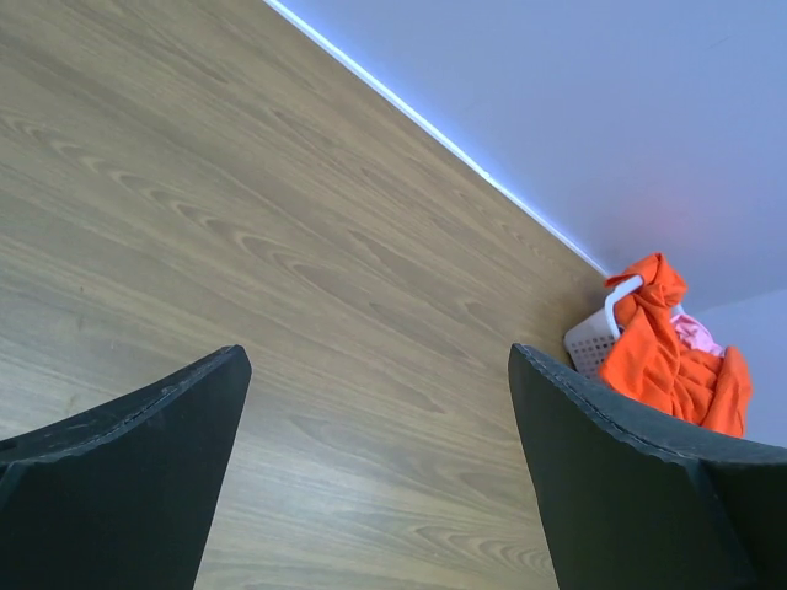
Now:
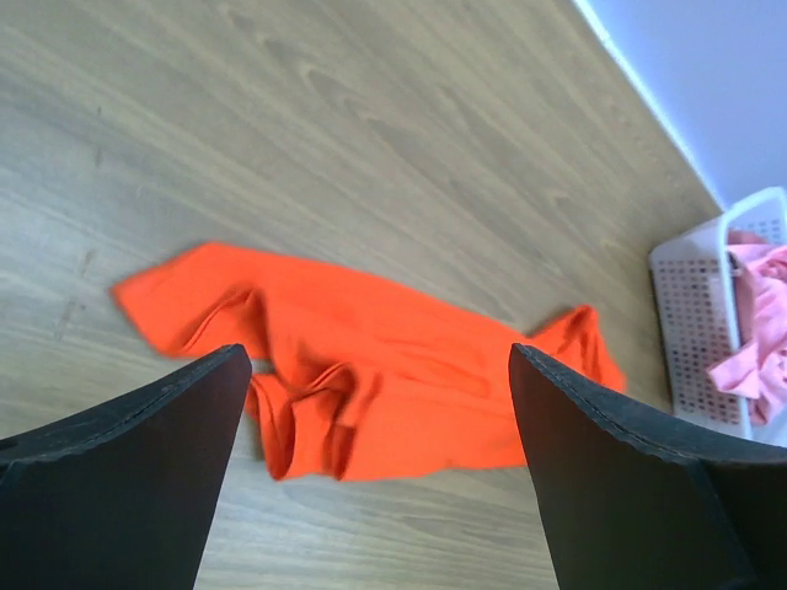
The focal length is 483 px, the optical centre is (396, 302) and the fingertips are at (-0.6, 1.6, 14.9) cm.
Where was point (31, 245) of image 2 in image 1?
[27, 396]
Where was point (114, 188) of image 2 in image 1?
[93, 345]
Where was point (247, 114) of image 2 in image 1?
[196, 276]
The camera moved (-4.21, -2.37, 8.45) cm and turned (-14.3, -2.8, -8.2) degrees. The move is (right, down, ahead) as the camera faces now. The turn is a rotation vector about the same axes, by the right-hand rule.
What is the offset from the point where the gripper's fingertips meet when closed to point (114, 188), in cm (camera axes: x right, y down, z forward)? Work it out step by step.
Match in image 1: (93, 345)
Lens distortion: small, but the shift is too small to rely on once the turn is undone
Depth by eye ≈ 27.5 cm
Right of the camera ≈ -16.3 cm
Down from the camera ≈ -6.5 cm
Offset = (right, down, depth) − fingertips = (-16.3, -6.5, 27.5) − (-0.6, 1.6, 14.9) = (-15.7, -8.1, 12.6) cm
Between the fingers? no
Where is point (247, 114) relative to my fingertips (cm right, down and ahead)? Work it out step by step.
Match in image 1: (196, 276)
Lens distortion: small
Corrected for the turn = (196, 276) rotated by (14.3, 2.8, 8.2) degrees = (228, 125)
Shift in x = 228 − 247 = -19 px
Pixels from centre = 228 − 396 = -168 px
Depth = (focal length × move right − pixels from centre × move ahead) / shift = (483 × (-4.21) − (-168) × 8.45) / (-19) = (-2033.43 − (-1419.6)) / (-19) = -613.83 / (-19) = 32.3 cm
Right of the camera = (x − centre x) × depth / focal length = (247 − 396) × 32.3 / 483 = -10.0 cm
Down from the camera = (y − centre y) × depth / focal length = (114 − 302) × 32.3 / 483 = -12.6 cm
Offset = (right, down, depth) − fingertips = (-10.0, -12.6, 32.3) − (-0.6, 1.6, 14.9) = (-9.4, -14.2, 17.4) cm
Between the fingers? no
